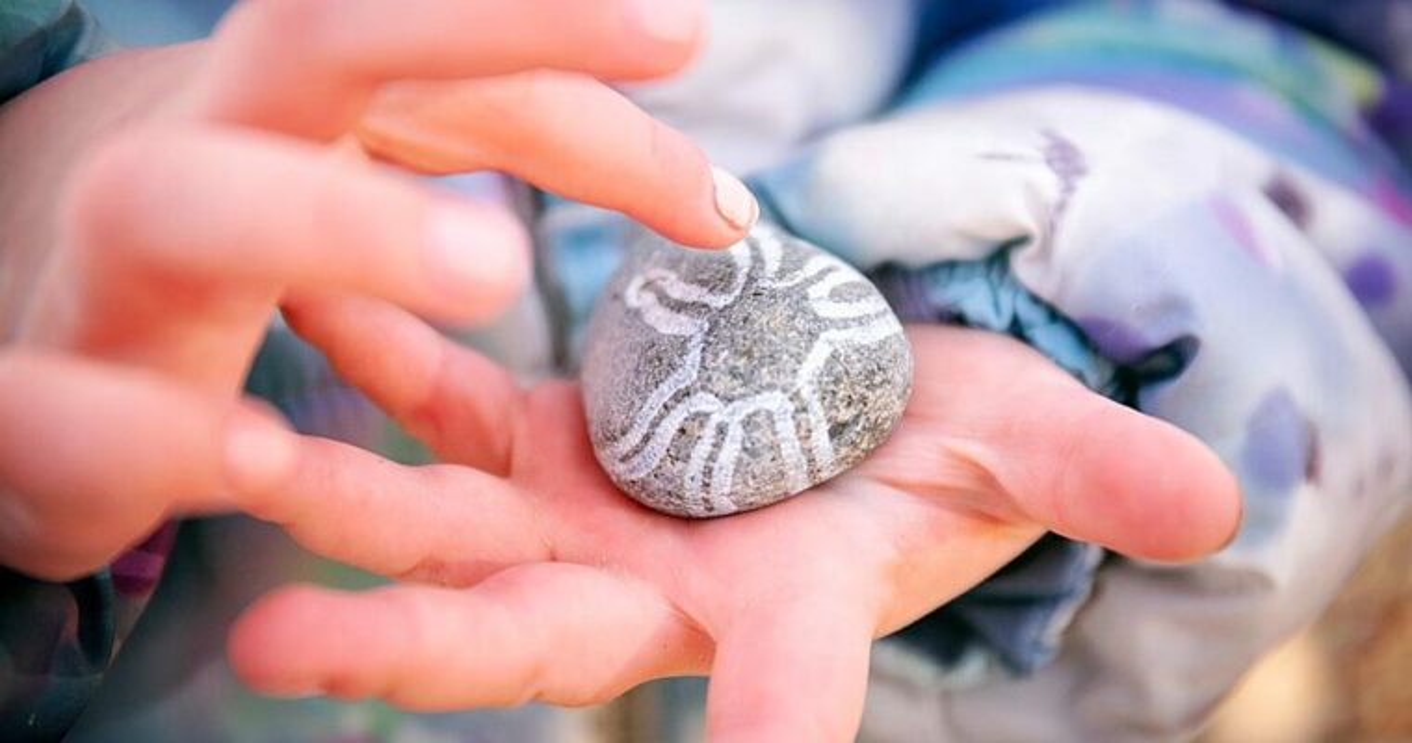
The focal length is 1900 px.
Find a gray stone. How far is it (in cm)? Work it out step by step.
Pixel: (738, 374)
Edge pixels: (586, 400), (905, 344)
Size in pixels = sqrt((905 - 586)**2 + (400 - 344)**2) = 324 px
True size ~ 4.4 cm
Depth = focal length * true size / size in pixels = 1900 * 4.4 / 324 = 25.8 cm
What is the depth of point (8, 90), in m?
0.262
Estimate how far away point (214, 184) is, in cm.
17.0
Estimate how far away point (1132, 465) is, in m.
0.223
